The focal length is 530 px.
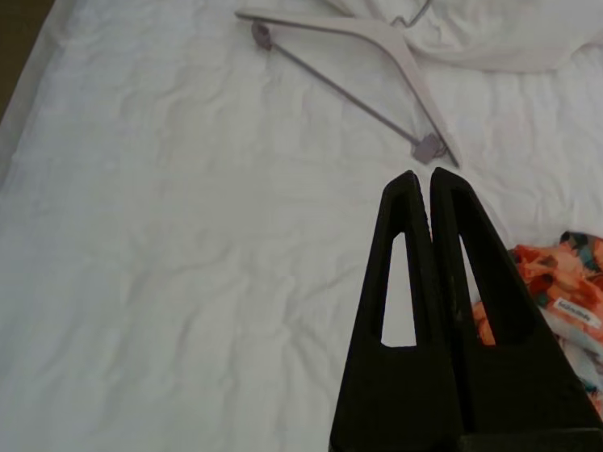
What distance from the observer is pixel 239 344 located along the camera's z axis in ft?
2.196

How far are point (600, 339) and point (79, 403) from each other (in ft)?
1.996

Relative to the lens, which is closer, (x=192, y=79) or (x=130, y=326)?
(x=130, y=326)

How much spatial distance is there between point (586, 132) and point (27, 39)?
157.4 centimetres

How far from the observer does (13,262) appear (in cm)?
69.0

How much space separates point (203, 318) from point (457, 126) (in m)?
0.498

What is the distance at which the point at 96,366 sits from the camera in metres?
0.643

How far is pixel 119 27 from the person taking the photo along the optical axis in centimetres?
86.6

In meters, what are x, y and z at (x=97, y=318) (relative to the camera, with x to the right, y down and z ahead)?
(-0.240, 0.110, 0.669)

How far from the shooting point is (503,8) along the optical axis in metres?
0.805

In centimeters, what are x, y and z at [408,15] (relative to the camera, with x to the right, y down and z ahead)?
(17.6, -35.0, 84.4)

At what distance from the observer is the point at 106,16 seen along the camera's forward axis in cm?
87.3

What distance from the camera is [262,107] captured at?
0.829 m

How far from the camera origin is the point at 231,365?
65.6 cm

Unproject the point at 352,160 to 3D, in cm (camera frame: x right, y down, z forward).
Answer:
(7.9, -10.2, 80.3)

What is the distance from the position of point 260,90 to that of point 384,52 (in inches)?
8.33

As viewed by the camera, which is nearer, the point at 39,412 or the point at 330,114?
the point at 39,412

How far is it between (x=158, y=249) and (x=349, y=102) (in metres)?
0.375

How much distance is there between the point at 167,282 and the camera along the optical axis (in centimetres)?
69.8

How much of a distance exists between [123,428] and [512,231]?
57.3 cm
